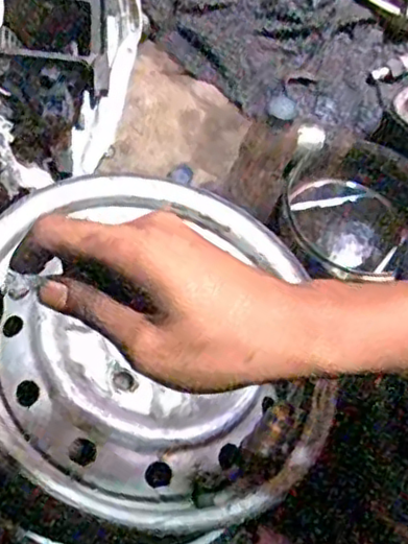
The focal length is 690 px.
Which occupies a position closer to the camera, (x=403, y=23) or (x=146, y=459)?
(x=146, y=459)

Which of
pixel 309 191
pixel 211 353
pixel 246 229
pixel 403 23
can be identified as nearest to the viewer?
pixel 211 353

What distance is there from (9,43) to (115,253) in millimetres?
518

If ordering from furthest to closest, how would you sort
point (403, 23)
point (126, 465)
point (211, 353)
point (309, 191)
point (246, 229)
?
point (403, 23) > point (309, 191) > point (246, 229) > point (126, 465) > point (211, 353)

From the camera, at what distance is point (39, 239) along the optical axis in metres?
0.316

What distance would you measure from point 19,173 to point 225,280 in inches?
20.57

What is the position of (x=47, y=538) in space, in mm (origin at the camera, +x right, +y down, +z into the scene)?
(-143, 241, 635)

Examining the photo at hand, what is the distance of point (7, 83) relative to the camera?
752mm

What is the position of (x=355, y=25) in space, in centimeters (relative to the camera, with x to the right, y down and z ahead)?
(22.2, -36.2, 100.2)

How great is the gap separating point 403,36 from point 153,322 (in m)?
0.860

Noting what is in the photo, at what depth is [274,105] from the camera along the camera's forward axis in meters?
0.997

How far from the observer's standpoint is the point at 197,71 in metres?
0.996

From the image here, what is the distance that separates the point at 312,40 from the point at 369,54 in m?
0.089

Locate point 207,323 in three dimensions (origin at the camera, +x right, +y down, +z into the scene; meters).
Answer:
(0.001, 0.023, 0.311)

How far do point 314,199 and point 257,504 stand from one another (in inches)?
18.18

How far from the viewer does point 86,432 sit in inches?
22.81

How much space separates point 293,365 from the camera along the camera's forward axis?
0.317 meters

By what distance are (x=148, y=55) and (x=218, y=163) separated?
220 mm

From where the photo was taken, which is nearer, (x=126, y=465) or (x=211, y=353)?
(x=211, y=353)

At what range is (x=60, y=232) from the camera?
1.029ft

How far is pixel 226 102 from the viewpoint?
0.993 m

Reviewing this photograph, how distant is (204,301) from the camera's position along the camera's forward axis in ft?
1.025

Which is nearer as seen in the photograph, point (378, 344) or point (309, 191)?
point (378, 344)
